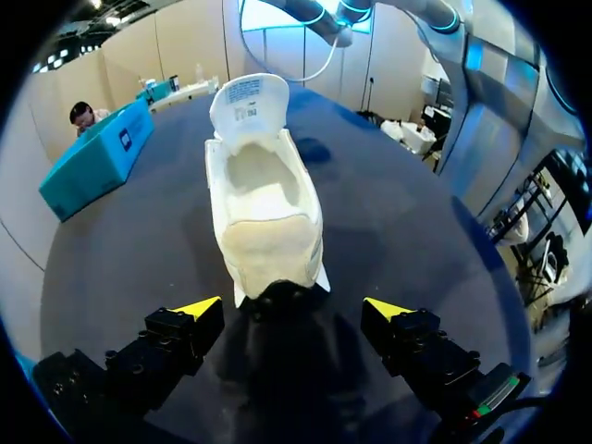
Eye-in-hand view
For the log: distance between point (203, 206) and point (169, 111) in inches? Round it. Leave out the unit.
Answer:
29
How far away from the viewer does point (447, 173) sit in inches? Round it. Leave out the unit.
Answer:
22
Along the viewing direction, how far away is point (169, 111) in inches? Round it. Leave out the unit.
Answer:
24
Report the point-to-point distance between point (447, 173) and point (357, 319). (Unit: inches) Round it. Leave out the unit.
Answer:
27
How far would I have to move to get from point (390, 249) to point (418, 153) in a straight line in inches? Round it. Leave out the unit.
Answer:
89
